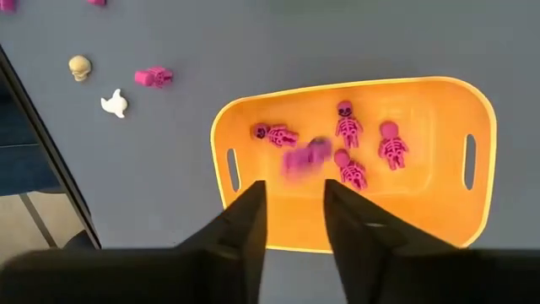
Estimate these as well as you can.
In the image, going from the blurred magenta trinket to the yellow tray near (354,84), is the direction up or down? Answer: up
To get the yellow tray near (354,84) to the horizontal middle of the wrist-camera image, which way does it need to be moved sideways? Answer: left
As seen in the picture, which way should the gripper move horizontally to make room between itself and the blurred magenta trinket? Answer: left
